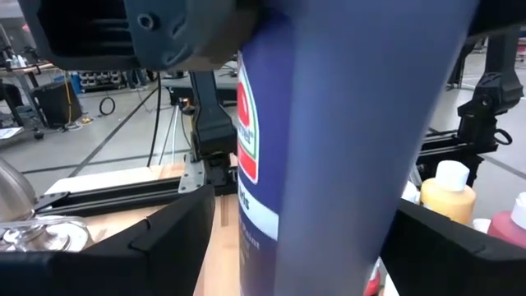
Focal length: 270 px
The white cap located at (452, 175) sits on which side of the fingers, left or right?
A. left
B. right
B. right

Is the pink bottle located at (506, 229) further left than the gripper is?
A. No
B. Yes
A. No

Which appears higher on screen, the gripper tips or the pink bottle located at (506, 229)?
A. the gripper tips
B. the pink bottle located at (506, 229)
A. the gripper tips

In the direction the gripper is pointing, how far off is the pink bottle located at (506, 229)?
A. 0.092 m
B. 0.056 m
A. 0.092 m

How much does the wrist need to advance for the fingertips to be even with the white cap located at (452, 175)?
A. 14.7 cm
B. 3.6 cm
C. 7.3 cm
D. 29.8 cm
A. 14.7 cm

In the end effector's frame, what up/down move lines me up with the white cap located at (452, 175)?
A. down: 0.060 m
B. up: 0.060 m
A. down: 0.060 m

